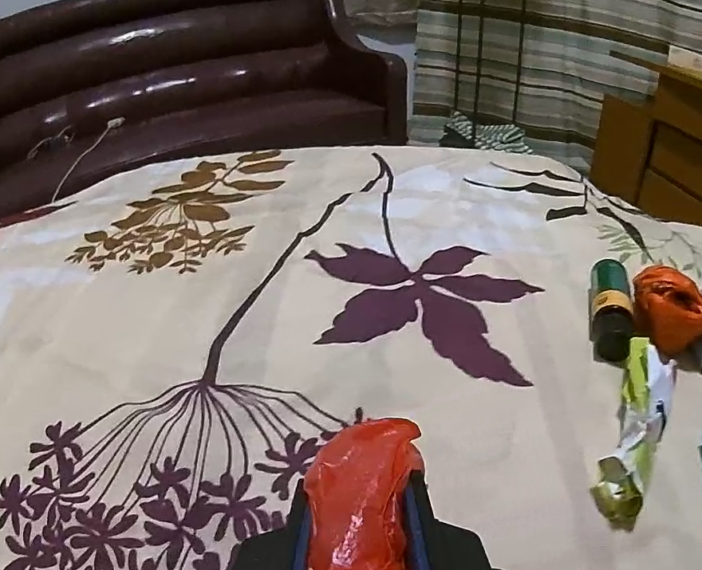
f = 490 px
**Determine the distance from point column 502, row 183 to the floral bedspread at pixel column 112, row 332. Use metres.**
0.359m

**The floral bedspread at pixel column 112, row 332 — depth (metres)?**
0.233m

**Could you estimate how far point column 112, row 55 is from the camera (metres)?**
1.714m

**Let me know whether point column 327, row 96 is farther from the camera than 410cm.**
No

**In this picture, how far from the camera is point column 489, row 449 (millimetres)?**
173mm

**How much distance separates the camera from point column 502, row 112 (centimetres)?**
207.2cm

